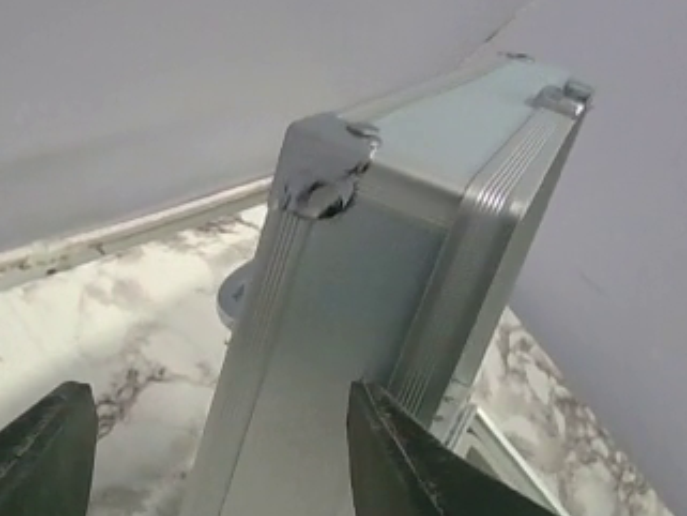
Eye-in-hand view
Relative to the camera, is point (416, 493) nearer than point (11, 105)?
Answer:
yes
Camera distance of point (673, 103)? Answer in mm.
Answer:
854 millimetres
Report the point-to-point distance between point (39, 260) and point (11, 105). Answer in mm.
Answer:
153 millimetres
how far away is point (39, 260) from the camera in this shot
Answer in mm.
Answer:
430 millimetres
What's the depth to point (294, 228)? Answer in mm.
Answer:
161 millimetres
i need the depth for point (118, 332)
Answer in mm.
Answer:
440 millimetres
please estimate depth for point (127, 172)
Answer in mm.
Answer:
451 millimetres
